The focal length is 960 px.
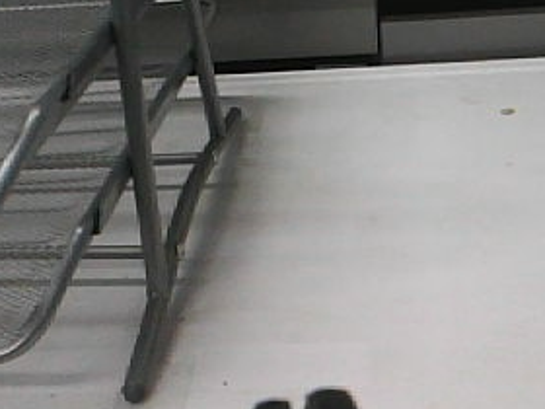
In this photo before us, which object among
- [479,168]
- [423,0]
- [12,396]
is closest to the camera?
[12,396]

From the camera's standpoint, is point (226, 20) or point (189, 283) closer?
point (189, 283)

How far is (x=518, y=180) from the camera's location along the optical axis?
0.532 metres

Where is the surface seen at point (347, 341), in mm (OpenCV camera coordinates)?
(33, 60, 419)

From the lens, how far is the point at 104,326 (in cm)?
44.8

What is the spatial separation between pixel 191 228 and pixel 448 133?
7.00 inches

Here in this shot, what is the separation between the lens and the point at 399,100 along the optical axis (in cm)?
64.2

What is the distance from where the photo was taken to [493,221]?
0.495 meters

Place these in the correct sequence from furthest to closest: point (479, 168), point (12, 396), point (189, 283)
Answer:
point (479, 168)
point (189, 283)
point (12, 396)

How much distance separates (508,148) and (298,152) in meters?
0.126

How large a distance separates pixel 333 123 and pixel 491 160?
113 millimetres

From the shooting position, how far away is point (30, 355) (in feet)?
1.425

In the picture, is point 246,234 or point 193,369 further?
point 246,234

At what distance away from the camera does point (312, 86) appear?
26.69 inches

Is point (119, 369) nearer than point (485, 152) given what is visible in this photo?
Yes

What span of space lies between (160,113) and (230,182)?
0.313 feet

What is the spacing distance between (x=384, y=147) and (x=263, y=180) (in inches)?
3.14

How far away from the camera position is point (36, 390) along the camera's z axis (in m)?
0.412

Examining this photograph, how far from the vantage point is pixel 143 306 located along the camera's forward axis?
0.459 metres

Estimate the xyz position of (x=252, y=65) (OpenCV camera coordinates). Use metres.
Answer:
(-0.015, -0.105, 0.722)

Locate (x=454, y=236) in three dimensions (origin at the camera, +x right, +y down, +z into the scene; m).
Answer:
(0.093, 0.016, 0.486)

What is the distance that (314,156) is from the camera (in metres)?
0.582

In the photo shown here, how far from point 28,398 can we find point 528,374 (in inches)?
8.20
